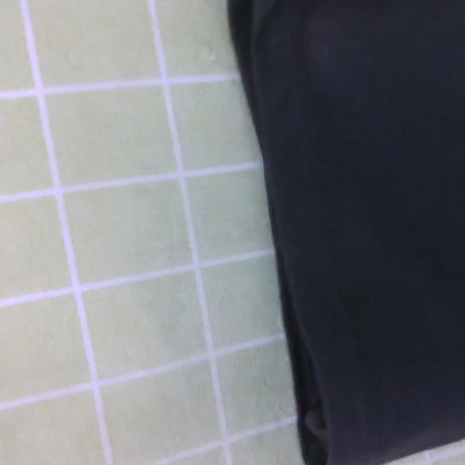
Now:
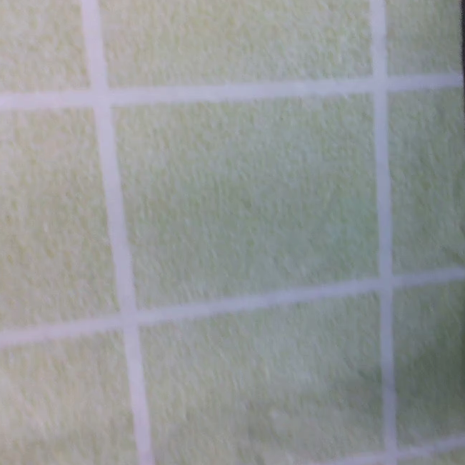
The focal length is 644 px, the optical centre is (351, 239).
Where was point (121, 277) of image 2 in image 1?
[223, 418]
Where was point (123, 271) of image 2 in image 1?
[223, 416]
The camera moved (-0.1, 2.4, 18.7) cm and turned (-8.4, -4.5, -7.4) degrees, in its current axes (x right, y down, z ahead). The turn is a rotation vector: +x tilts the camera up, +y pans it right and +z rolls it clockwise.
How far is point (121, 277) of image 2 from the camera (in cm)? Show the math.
Same point in image 1: (223, 418)
Lens distortion: small
Without the rotation = (223, 418) rotated by (8.4, 4.5, 7.4) degrees = (263, 304)
Shift in x = 263 - 121 = 142 px
Pixels from centre = 263 - 351 = -88 px
Depth = (focal length * move right - pixels from centre * move ahead) / shift = (644 * (-0.1) - (-88) * 18.7) / 142 = (-64.4 - (-1645.6)) / 142 = 1581.2 / 142 = 11.1 cm
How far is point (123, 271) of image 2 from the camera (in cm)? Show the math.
Same point in image 1: (223, 416)
Lens distortion: small
Without the rotation = (223, 416) rotated by (8.4, 4.5, 7.4) degrees = (263, 302)
Shift in x = 263 - 123 = 140 px
Pixels from centre = 263 - 351 = -88 px
Depth = (focal length * move right - pixels from centre * move ahead) / shift = (644 * (-0.1) - (-88) * 18.7) / 140 = (-64.4 - (-1645.6)) / 140 = 1581.2 / 140 = 11.3 cm
